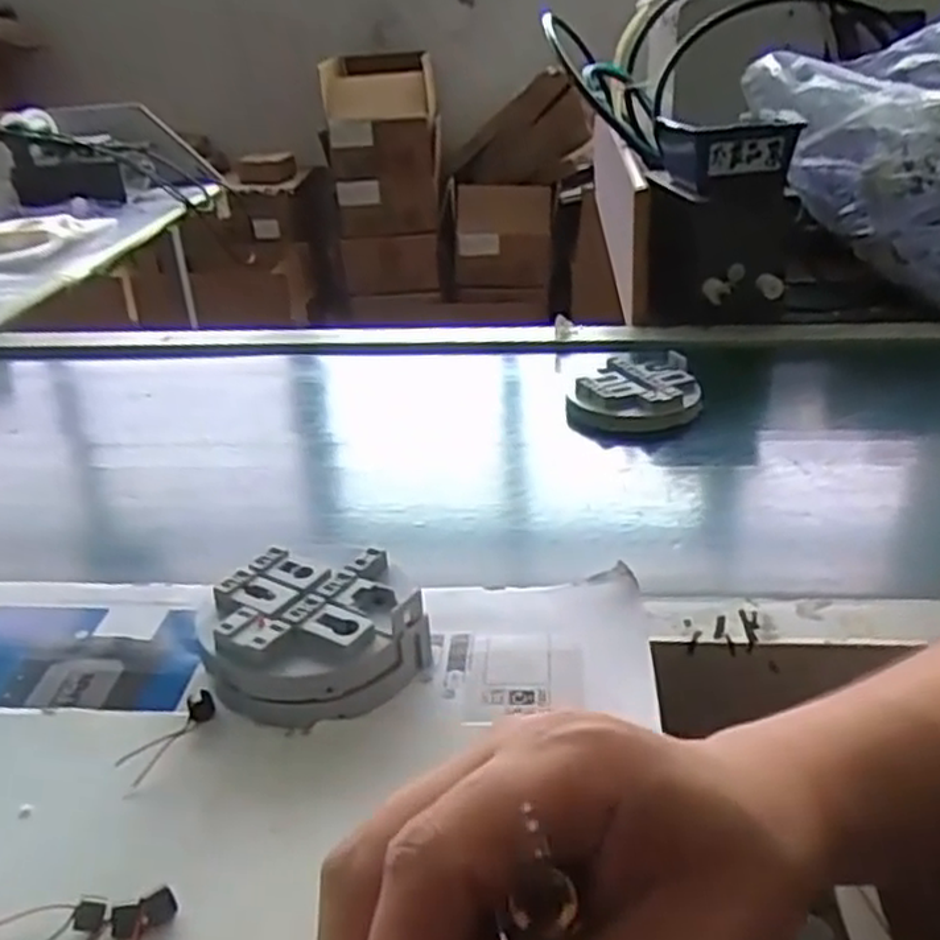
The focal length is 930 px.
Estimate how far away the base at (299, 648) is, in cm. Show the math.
Endpoints: (196, 637), (430, 637)
True size ≈ 11.3 cm
Size in pixels = 430 - 196 = 234 px
Depth = focal length · true size / size in pixels = 930 · 11.3 / 234 = 44.9 cm
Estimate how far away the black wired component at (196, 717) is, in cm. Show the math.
Endpoints: (118, 766), (204, 688)
True size ≈ 5.1 cm
Size in pixels = √((204 - 118)² + (766 - 688)²) = 116 px
Depth = focal length · true size / size in pixels = 930 · 5.1 / 116 = 40.9 cm
